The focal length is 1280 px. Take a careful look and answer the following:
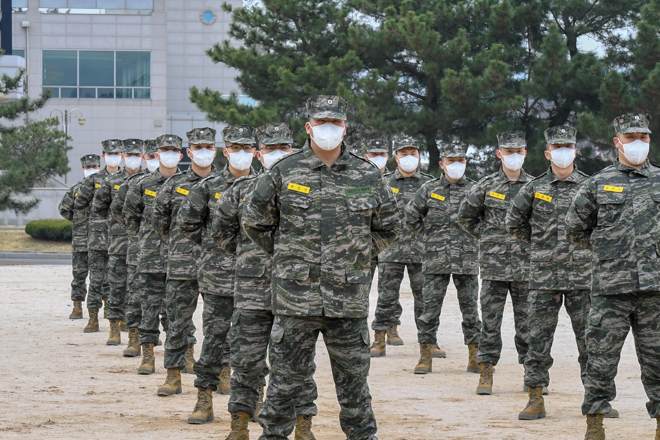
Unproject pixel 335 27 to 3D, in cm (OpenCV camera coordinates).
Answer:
(17, -583, 3930)

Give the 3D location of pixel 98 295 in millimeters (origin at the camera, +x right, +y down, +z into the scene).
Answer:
(-3396, 1107, 18755)

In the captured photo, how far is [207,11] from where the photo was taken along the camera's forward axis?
74993 millimetres

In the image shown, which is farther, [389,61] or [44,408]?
[389,61]

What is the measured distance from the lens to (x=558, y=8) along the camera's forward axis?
3930 centimetres

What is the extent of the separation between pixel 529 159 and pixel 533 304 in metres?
27.0

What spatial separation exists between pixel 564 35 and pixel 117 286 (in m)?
23.8

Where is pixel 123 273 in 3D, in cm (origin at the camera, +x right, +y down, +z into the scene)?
(-271, 70, 1675)

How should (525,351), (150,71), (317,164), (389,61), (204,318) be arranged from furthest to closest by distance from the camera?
(150,71)
(389,61)
(525,351)
(204,318)
(317,164)

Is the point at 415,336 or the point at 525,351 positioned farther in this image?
the point at 415,336

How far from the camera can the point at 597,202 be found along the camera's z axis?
9.68 m

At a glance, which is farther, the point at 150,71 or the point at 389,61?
the point at 150,71

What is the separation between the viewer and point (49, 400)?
12190 millimetres

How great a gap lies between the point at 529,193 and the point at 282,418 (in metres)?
4.20

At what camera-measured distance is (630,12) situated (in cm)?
3908

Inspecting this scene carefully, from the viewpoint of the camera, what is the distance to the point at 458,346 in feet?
55.7

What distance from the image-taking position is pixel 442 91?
36529 mm

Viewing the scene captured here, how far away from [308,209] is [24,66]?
58825 millimetres

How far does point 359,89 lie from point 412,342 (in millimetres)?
20540

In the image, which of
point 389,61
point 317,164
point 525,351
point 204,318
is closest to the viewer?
point 317,164

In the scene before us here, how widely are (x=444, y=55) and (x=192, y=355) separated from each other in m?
24.4

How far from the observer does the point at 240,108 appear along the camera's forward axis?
127 ft

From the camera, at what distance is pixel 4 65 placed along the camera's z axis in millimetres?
60470
